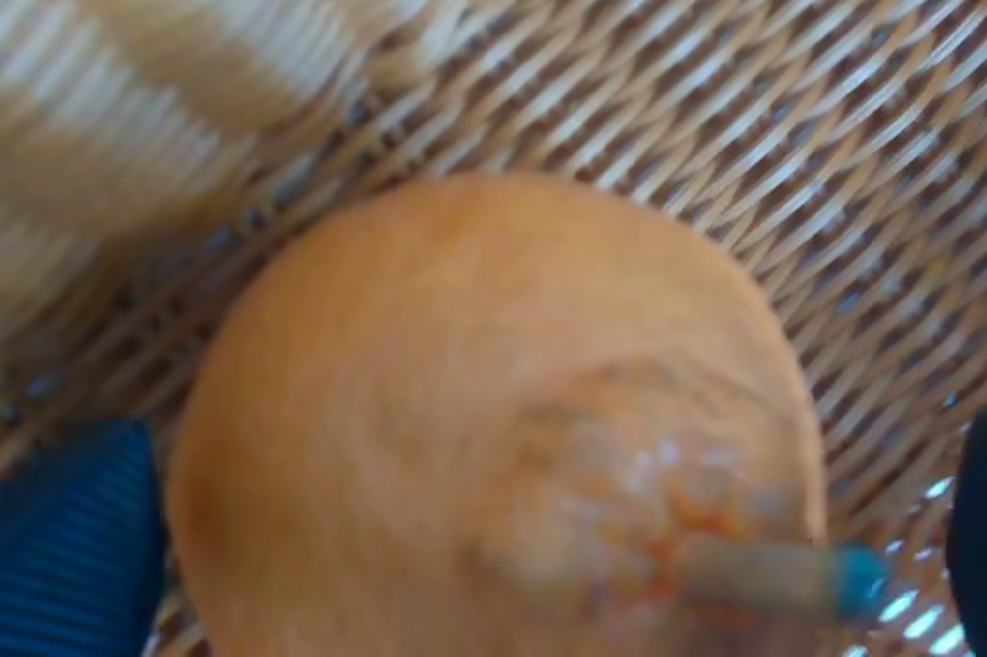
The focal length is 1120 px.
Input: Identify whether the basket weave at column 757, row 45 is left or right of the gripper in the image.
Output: right
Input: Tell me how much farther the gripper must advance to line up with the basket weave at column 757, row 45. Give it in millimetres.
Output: 80 mm
